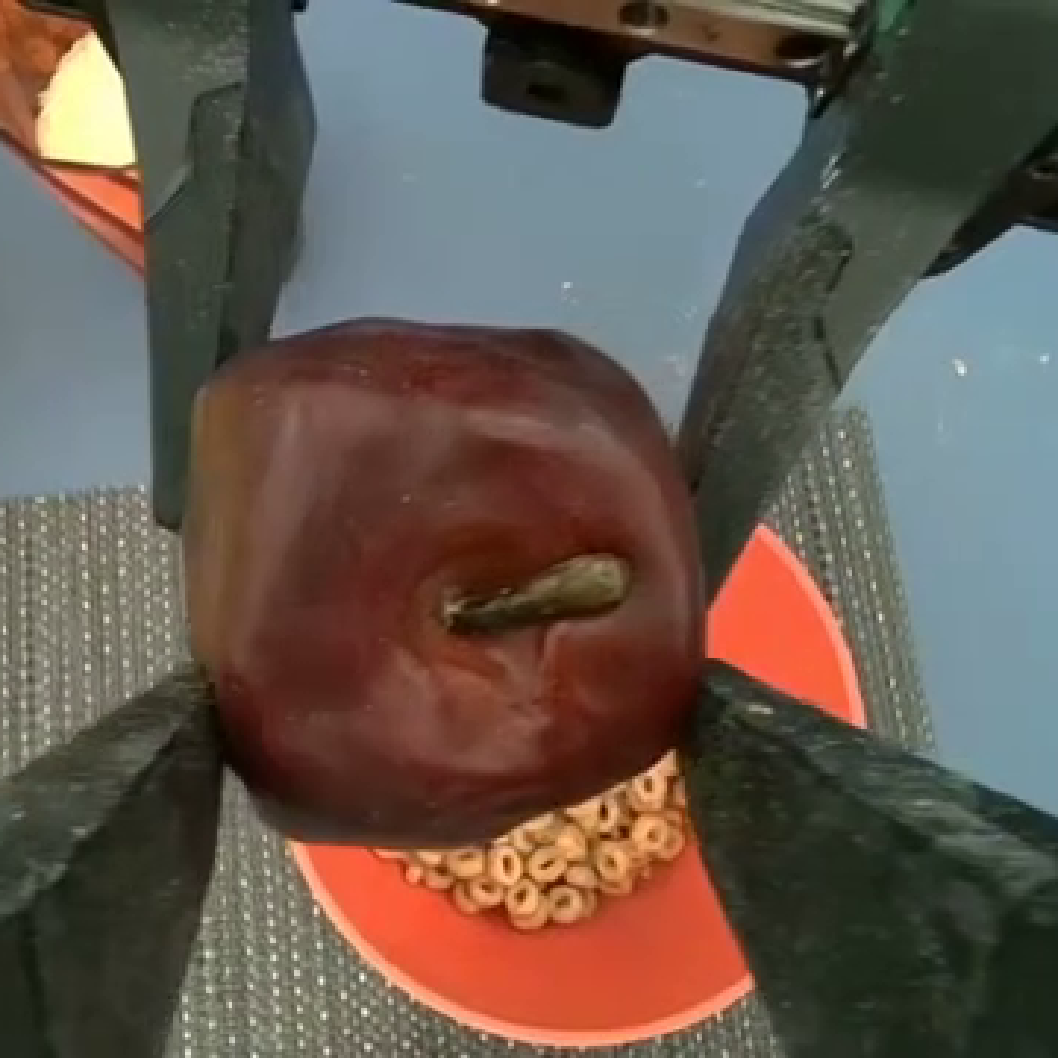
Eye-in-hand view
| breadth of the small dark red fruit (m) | 0.052 |
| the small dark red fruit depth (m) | 0.091 |
